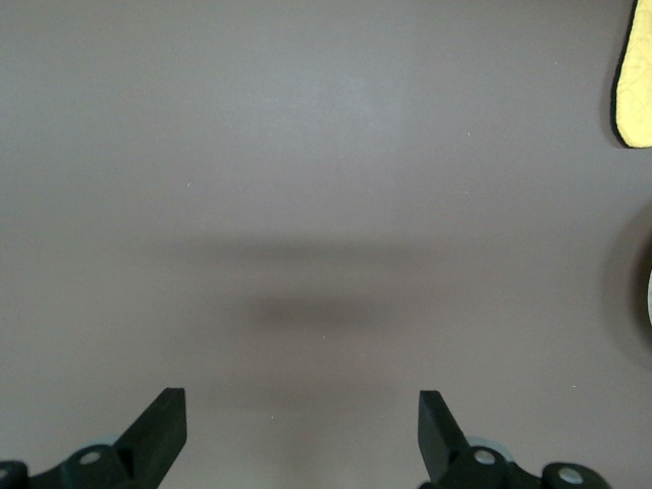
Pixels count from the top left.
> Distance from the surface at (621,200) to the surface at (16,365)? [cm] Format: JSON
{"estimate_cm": 87.9}
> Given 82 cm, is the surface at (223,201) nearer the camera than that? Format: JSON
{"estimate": true}
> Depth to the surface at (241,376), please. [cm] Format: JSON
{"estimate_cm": 57.1}
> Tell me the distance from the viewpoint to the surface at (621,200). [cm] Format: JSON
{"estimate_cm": 53.4}
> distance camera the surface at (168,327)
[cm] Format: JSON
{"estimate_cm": 55.3}
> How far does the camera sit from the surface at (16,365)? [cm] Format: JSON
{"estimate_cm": 56.1}
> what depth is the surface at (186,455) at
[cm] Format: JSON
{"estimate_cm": 59.7}
